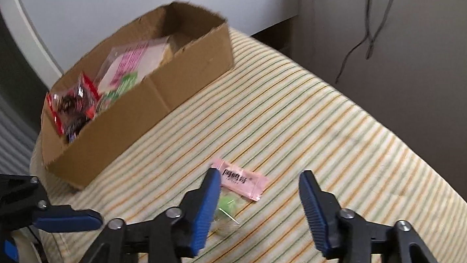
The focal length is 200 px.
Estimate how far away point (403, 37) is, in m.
0.325
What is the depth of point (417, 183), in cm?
13.8
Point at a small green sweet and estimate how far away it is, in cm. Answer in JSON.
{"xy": [228, 207], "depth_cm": 14.3}
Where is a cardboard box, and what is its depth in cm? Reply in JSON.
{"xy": [151, 100], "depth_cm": 17.5}
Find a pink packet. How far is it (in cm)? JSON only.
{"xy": [245, 179], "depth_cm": 15.9}
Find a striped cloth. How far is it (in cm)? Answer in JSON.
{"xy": [355, 146], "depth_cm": 16.8}
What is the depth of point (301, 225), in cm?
13.7
